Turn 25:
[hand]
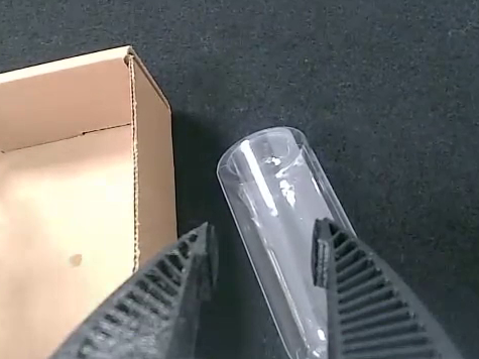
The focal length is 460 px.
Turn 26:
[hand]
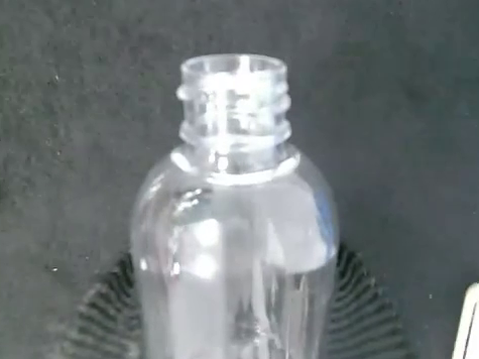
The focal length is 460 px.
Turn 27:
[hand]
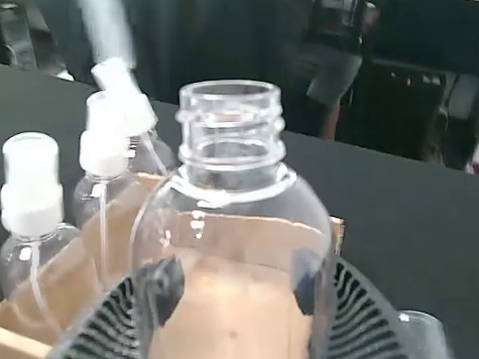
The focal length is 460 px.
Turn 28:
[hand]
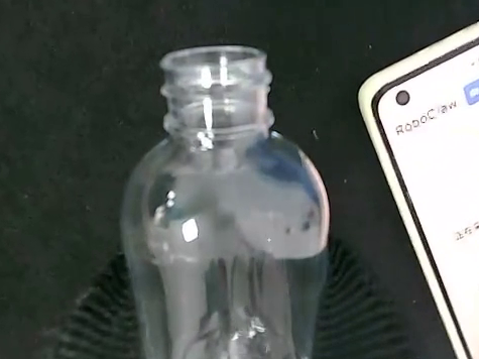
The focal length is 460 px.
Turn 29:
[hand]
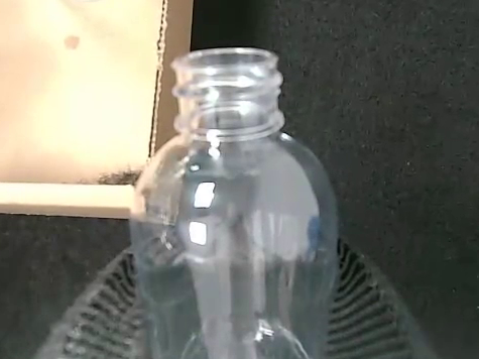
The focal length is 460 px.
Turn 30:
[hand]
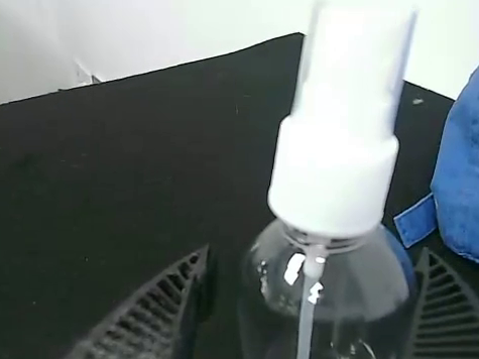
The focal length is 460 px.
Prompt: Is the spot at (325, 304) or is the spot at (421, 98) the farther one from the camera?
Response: the spot at (421, 98)

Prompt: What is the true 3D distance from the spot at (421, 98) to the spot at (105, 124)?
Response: 24.4 cm

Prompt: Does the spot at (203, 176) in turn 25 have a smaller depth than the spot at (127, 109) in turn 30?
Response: yes

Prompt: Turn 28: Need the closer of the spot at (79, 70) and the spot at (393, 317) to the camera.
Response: the spot at (393, 317)

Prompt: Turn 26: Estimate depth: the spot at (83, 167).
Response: 19.5 cm

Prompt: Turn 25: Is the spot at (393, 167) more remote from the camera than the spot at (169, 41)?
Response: no

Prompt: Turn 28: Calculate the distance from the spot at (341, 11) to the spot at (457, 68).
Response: 4.3 cm

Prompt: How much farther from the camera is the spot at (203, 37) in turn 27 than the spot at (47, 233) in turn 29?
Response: 44.7 cm

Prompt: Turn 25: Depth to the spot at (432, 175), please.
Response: 19.7 cm

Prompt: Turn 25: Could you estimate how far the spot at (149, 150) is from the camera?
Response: 19.9 cm

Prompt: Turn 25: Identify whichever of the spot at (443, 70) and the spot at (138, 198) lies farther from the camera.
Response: the spot at (443, 70)

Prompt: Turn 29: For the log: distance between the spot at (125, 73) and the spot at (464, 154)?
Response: 14.1 cm

